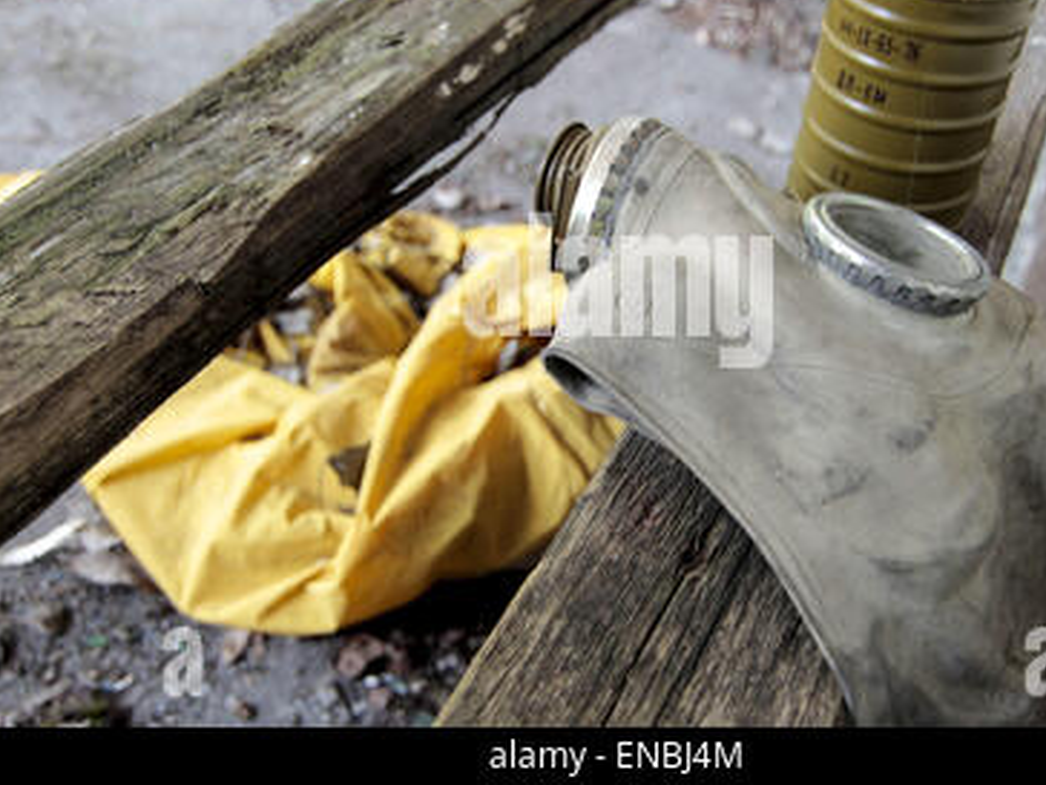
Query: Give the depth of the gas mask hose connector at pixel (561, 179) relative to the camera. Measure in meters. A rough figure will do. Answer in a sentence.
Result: Seen from the camera, the gas mask hose connector at pixel (561, 179) lies at a depth of 0.58 meters.
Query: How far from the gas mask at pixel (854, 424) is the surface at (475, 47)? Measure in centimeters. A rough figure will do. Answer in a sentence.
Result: The Euclidean distance from the surface at (475, 47) to the gas mask at pixel (854, 424) measures 30 centimeters.
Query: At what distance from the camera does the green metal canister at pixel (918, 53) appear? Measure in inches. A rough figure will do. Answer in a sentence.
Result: From where the picture was taken, the green metal canister at pixel (918, 53) is about 26 inches away.
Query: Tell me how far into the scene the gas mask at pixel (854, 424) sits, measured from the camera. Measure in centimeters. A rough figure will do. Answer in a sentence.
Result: In this image, the depth of the gas mask at pixel (854, 424) is roughly 53 centimeters.
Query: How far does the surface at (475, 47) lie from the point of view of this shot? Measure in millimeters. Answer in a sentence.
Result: The estimated depth of the surface at (475, 47) from the camera is 736 millimeters.
